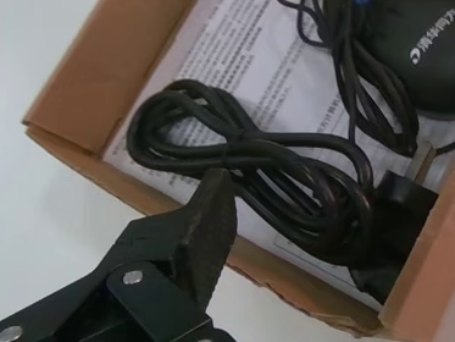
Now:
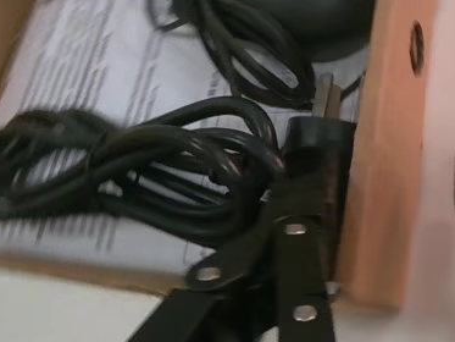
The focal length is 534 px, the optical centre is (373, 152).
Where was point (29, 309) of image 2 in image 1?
hidden
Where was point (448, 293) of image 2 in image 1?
out of view
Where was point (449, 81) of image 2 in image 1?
out of view
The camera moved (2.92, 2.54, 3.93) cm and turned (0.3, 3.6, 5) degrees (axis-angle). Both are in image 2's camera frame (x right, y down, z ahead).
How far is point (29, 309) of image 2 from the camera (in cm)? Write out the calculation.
In image 1: hidden, so can't triangulate
Estimated depth: about 23.6 cm
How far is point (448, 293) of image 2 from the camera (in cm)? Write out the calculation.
In image 1: out of view, so can't triangulate
Estimated depth: about 17.6 cm
